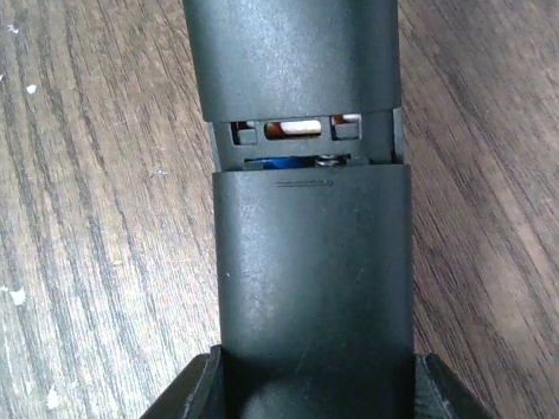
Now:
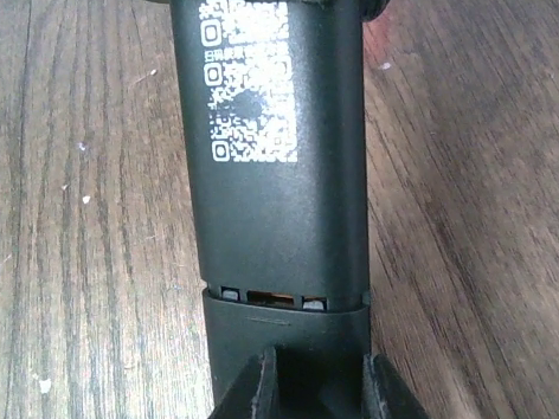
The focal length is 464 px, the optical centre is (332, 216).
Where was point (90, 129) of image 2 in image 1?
[21, 8]
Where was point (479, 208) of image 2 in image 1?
[491, 56]
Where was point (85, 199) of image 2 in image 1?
[30, 89]
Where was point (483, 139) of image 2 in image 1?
out of view
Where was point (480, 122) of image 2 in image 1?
out of view
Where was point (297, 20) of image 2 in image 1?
out of view
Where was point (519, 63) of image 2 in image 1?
out of view
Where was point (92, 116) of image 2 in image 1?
out of view
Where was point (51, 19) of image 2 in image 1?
out of view
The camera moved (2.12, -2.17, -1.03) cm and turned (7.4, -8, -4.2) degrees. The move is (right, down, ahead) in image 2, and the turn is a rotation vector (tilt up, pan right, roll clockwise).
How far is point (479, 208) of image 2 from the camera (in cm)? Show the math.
Same point in image 1: (491, 56)
Lens distortion: small
Corrected for the turn = (491, 56) rotated by (-7.4, 8, 4.2) degrees = (570, 128)
Disparity in x = 570 - 479 = 91 px
Pixels from centre = 570 - 332 = 238 px
Depth = (focal length * move right - pixels from centre * move ahead) / disparity = (464 * 2.12 - 238 * (-1.03)) / 91 = (983.68 - (-245.14)) / 91 = 1228.82 / 91 = 13.5 cm
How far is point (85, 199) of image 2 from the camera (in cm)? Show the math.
Same point in image 1: (30, 89)
Lens distortion: small
Corrected for the turn = (30, 89) rotated by (-7.4, 8, 4.2) degrees = (128, 141)
Disparity in y = 141 - 199 = -58 px
Pixels from centre = 141 - 216 = -75 px
Depth = (focal length * move down - pixels from centre * move ahead) / disparity = (464 * (-2.17) - (-75) * (-1.03)) / (-58) = (-1006.88 - 77.25) / (-58) = -1084.13 / (-58) = 18.7 cm
